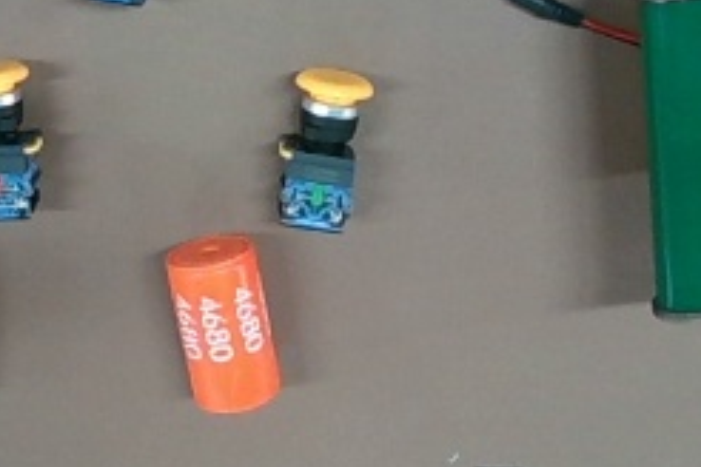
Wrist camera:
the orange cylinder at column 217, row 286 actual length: 0.089 meters
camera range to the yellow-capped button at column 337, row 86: 0.541 meters
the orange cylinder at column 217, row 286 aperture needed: 0.043 meters
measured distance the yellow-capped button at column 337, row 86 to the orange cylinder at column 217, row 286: 0.115 meters
